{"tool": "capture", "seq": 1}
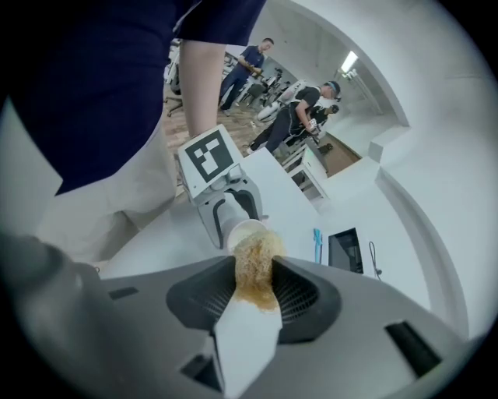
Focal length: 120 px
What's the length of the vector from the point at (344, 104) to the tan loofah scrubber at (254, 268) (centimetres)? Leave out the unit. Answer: 608.3
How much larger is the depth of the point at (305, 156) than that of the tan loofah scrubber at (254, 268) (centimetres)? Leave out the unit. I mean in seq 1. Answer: 123.3
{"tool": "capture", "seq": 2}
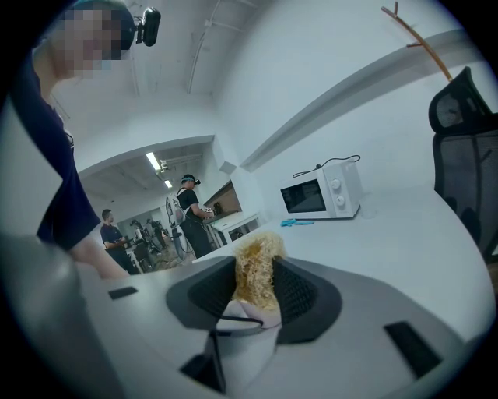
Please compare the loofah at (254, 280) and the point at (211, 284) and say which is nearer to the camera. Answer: point at (211, 284)
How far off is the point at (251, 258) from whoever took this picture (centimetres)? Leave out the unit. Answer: 9.8
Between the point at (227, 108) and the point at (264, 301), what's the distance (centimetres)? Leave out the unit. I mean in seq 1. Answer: 288.4
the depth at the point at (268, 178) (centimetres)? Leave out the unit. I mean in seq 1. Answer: 55.4
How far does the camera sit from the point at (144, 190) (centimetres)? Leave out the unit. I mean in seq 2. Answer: 436.8
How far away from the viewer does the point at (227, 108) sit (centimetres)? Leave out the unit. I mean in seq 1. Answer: 209.5
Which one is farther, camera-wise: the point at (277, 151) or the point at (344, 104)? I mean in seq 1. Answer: point at (344, 104)
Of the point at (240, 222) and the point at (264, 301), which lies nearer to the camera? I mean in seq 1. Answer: point at (264, 301)
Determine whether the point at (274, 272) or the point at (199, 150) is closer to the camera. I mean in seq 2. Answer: point at (274, 272)
